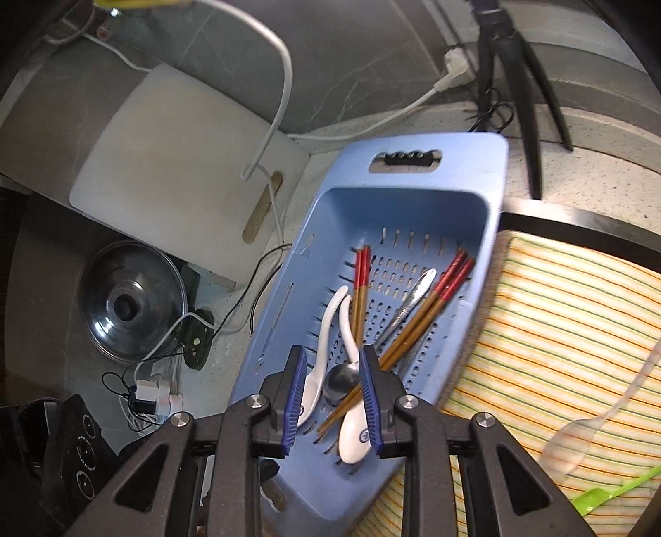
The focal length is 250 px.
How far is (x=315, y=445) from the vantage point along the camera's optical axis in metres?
0.229

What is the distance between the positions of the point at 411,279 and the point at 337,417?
0.497 feet

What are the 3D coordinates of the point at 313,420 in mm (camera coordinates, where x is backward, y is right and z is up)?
(-252, -21, -148)

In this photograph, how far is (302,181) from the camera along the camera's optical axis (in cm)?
43.6

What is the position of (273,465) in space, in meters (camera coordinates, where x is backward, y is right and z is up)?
(-0.131, -0.038, -0.116)

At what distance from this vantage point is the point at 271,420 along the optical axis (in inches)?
2.86

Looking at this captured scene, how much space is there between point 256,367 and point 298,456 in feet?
0.334

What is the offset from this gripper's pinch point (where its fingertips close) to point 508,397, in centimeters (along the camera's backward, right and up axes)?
(-0.3, 12.1, -4.1)

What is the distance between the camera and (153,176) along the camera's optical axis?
0.285 metres

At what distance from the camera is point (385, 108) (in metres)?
0.285

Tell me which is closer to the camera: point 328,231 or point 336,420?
point 336,420

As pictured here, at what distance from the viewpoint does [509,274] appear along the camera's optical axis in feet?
0.512

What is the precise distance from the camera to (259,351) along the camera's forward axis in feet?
0.808

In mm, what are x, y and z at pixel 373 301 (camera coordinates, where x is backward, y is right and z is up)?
(-261, 43, -17)

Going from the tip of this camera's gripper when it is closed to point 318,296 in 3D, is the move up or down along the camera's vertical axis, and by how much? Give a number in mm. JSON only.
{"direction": "up", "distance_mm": 24}

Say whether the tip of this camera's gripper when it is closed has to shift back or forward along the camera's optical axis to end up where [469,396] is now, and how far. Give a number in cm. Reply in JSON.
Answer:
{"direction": "forward", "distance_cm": 2.2}

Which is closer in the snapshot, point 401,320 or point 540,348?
point 540,348

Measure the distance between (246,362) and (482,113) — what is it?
355 mm

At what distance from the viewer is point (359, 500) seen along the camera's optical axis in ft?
0.401

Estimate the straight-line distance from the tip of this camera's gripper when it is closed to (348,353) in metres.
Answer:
0.114

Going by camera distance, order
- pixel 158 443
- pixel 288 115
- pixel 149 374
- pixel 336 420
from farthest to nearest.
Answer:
pixel 149 374 > pixel 288 115 > pixel 336 420 > pixel 158 443

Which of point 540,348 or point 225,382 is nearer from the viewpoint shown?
point 540,348

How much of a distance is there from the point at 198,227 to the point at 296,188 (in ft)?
0.618

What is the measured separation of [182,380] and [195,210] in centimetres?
40.2

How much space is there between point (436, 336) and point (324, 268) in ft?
0.447

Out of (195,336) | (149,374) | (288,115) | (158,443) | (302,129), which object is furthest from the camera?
(149,374)

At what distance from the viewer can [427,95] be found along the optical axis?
217 millimetres
